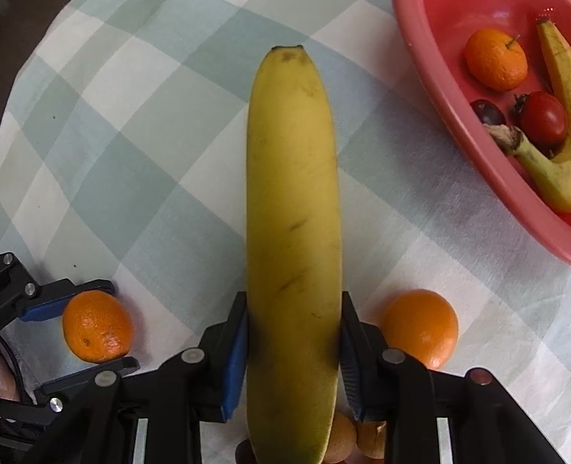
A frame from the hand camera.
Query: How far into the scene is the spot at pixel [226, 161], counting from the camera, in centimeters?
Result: Around 15.4 centimeters
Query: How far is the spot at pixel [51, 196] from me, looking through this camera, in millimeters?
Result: Around 159 millimeters
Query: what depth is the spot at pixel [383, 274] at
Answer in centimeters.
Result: Around 14.6 centimeters
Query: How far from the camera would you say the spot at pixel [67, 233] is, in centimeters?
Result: Around 15.7 centimeters
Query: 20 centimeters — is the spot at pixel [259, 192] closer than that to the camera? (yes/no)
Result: Yes
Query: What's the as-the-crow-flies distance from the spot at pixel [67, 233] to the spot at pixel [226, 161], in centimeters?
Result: Around 11.7 centimeters
